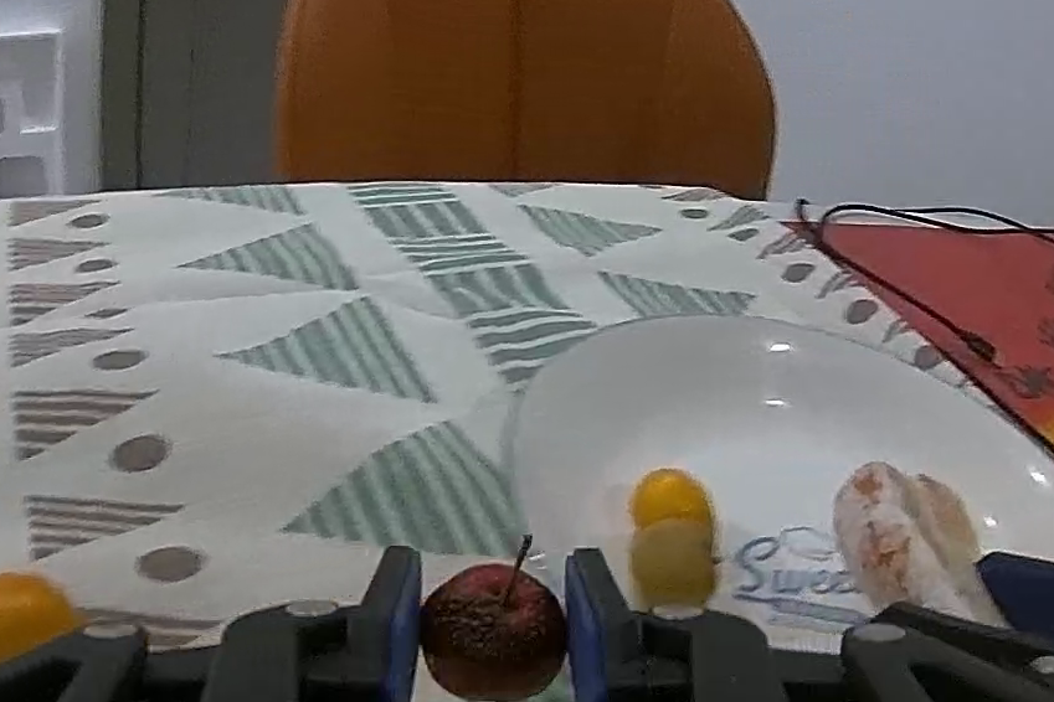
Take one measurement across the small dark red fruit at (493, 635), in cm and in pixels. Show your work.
Actual span ≈ 2.1 cm
Edges: (493, 563), (493, 700)
Apparent span = 700 - 563 = 137 px
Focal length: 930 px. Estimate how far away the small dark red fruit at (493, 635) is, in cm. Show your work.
Depth = focal length · actual span / apparent span = 930 · 2.1 / 137 = 14.3 cm
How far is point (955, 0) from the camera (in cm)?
93.1
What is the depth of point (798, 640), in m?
0.253
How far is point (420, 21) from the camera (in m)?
0.699
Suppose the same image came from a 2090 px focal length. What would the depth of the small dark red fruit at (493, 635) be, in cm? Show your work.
Depth = focal length · actual span / apparent span = 2090 · 2.1 / 137 = 32.0 cm
